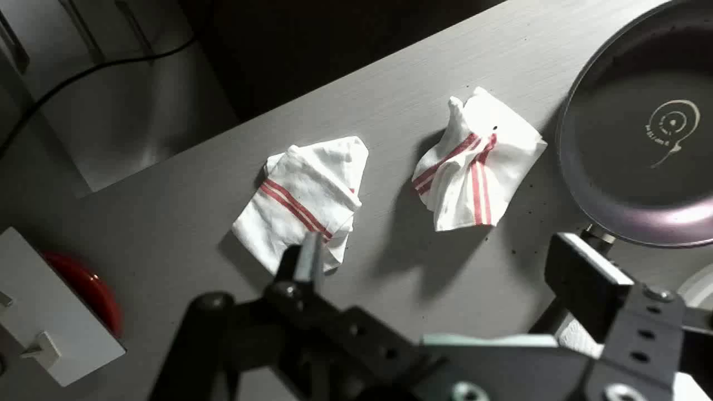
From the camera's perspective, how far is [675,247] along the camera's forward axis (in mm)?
525

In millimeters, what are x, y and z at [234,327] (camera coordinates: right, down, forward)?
(-29, 30, 98)

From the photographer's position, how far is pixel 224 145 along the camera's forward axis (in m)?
0.657

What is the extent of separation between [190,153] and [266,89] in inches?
37.98

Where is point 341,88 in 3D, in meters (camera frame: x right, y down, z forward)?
(-0.020, -0.165, 0.594)

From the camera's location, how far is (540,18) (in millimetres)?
525

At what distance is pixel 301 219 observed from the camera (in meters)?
0.653

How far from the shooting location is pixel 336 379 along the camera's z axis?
0.315 ft

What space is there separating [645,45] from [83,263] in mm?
988

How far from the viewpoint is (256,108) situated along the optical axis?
62.84 inches

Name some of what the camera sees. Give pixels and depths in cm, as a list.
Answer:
- pan [633, 138]: 55.1 cm
- bunched cloth [475, 170]: 55.4 cm

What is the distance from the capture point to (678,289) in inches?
24.05

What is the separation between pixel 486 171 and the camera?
0.561 metres

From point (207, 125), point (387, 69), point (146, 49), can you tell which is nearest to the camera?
point (387, 69)

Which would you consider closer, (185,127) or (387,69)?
(387,69)

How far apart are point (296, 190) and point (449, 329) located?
13.80 inches

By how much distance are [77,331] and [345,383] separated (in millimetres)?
962

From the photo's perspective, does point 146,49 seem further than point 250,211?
Yes
